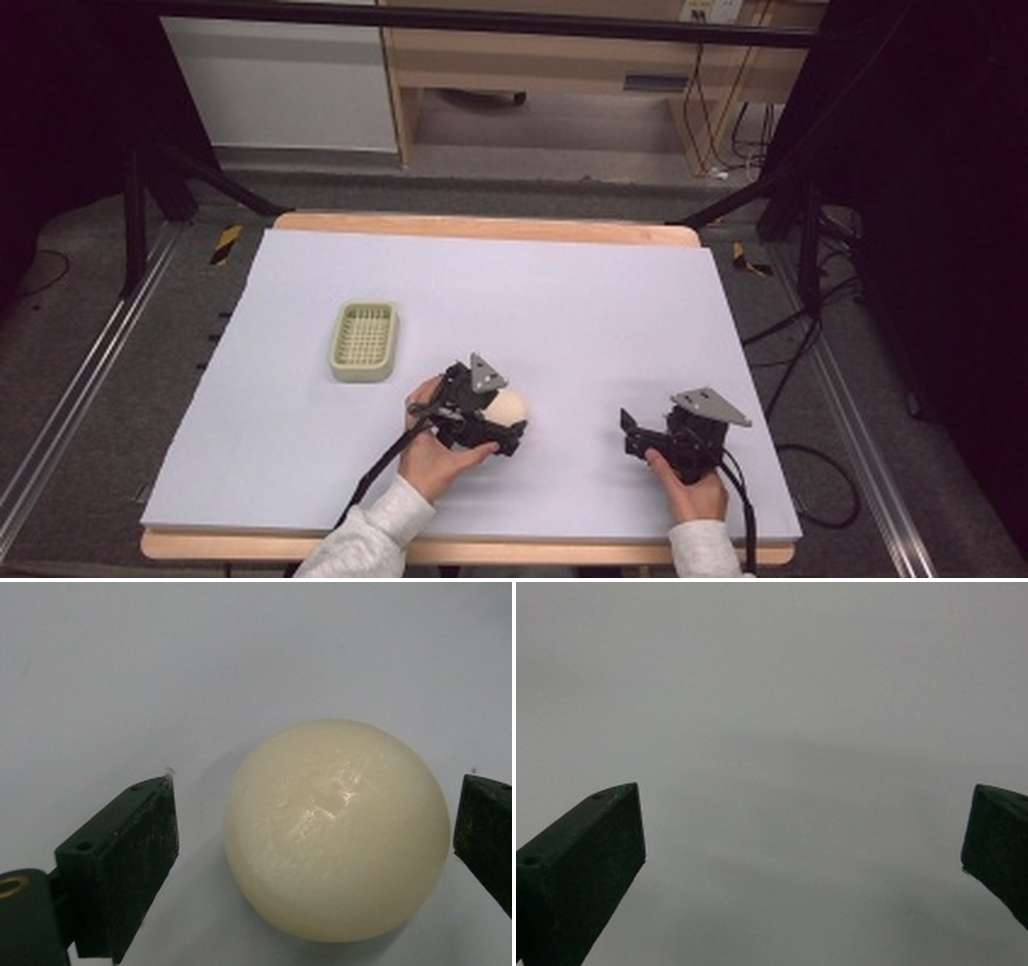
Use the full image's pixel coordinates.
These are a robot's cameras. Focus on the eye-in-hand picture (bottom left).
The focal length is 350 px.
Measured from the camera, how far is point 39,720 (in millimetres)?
156

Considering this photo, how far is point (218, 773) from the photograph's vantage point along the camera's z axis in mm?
139

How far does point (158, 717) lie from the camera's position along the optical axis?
15.3 cm

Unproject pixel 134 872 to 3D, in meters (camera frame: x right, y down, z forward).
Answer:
(-0.026, 0.021, 0.075)

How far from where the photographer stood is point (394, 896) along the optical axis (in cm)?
8.6

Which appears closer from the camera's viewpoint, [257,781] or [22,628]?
[257,781]

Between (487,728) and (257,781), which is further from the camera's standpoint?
(487,728)

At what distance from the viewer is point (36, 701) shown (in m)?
0.16

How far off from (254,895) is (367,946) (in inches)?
1.79

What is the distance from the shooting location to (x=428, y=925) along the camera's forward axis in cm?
11.0

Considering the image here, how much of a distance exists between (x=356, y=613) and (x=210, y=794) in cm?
12.1

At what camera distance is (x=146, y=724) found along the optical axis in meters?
0.15

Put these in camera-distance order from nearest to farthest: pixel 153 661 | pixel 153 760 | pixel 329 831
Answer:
pixel 329 831 < pixel 153 760 < pixel 153 661

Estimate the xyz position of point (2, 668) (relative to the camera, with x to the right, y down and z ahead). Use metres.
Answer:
(-0.120, -0.051, 0.172)

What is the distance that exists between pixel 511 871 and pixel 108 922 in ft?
0.28

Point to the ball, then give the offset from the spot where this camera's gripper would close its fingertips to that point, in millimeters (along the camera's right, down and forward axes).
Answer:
[337,829], offset (3, 8, -20)

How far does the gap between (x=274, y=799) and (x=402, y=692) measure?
3.69 inches

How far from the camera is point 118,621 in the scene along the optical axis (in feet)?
0.60
